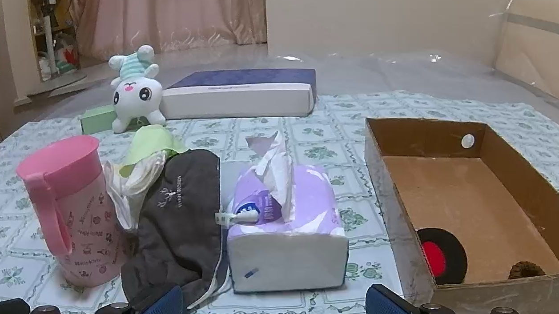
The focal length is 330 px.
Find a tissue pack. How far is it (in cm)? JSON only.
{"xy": [302, 253], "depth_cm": 27.0}
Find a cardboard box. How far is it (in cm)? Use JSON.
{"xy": [480, 192], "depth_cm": 40.5}
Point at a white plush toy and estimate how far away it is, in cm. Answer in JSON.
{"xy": [137, 97], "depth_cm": 64.7}
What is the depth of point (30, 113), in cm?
147.7
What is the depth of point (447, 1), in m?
1.25
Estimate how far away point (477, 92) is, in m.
0.92
